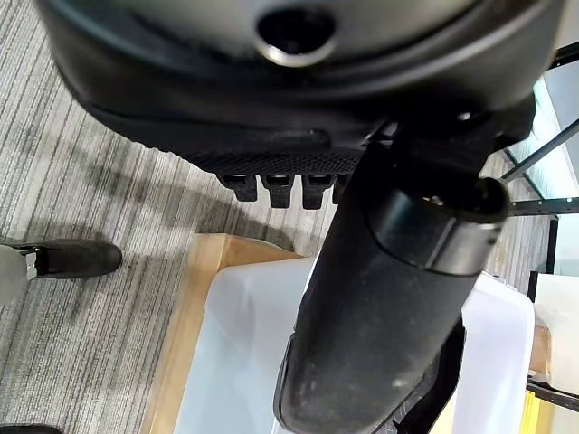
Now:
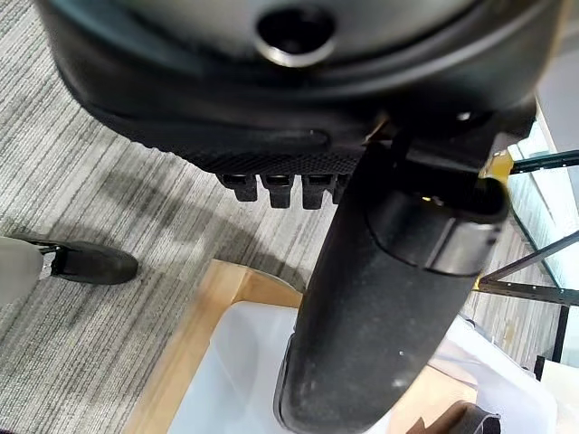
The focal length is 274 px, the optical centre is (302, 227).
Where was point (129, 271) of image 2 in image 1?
[114, 260]
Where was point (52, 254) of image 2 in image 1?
[33, 255]
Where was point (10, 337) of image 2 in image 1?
[17, 341]
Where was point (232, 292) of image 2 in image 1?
[216, 259]
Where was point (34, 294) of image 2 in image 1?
[28, 297]
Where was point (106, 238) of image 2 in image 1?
[82, 231]
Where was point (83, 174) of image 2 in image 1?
[42, 171]
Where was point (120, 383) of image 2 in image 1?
[134, 363]
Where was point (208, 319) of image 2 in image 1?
[200, 289]
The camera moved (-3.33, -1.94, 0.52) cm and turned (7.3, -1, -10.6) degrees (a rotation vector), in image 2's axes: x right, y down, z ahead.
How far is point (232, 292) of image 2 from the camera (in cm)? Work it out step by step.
Match in image 1: (216, 259)
Lens distortion: small
Corrected for the turn = (216, 259) rotated by (-7.3, 1, 10.6) degrees = (212, 278)
Parallax in x = 212 − 232 = -20 px
Pixels from centre = 212 − 302 = -90 px
Depth = (focal length × move right − pixels from centre × move ahead) / parallax = (274 × (-3.33) − (-90) × 0.52) / (-20) = (-912.42 − (-46.8)) / (-20) = -865.62 / (-20) = 43.3 cm
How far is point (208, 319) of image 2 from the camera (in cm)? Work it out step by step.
Match in image 1: (200, 289)
Lens distortion: small
Corrected for the turn = (200, 289) rotated by (-7.3, 1, 10.6) degrees = (189, 306)
Parallax in x = 189 − 208 = -19 px
Pixels from centre = 189 − 302 = -113 px
Depth = (focal length × move right − pixels from centre × move ahead) / parallax = (274 × (-3.33) − (-113) × 0.52) / (-19) = (-912.42 − (-58.76)) / (-19) = -853.66 / (-19) = 44.9 cm
